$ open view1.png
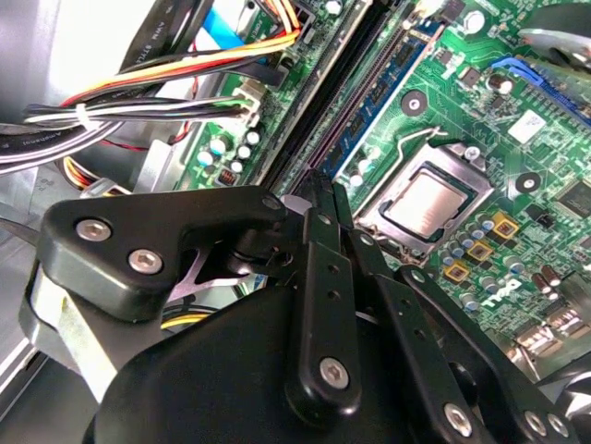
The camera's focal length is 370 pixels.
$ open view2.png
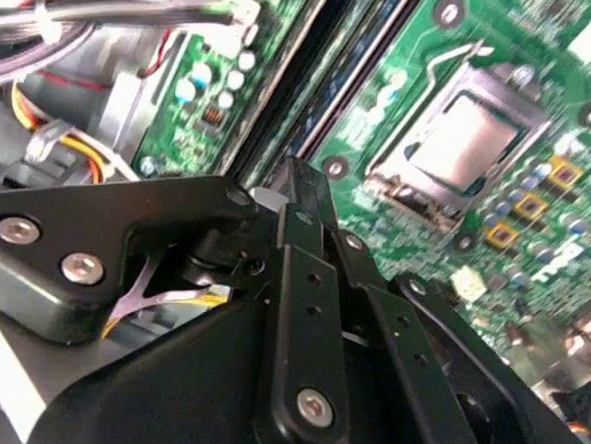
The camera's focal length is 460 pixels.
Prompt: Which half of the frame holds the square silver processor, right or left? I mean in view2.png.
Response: Right

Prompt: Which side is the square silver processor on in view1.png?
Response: Right

